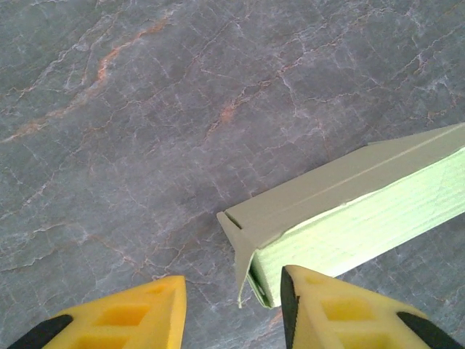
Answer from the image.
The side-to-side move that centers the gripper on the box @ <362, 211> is 6.4 cm right.
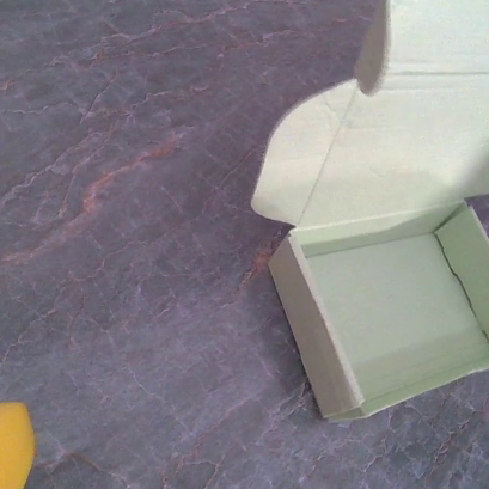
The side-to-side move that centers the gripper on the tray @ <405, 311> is 9.8 cm right.
